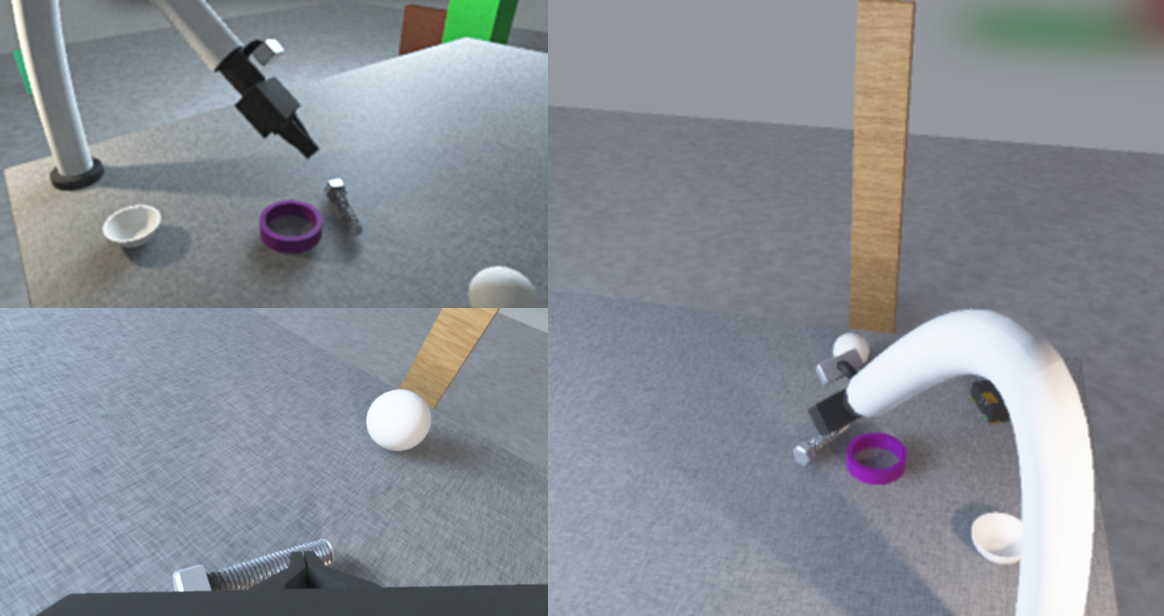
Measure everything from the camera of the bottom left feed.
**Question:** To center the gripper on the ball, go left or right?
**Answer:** Right

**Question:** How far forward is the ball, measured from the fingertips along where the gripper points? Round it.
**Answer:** 21 centimetres

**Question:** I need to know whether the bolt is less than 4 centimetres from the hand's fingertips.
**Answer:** No

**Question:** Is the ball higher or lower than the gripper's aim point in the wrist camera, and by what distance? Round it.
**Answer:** 9 centimetres up

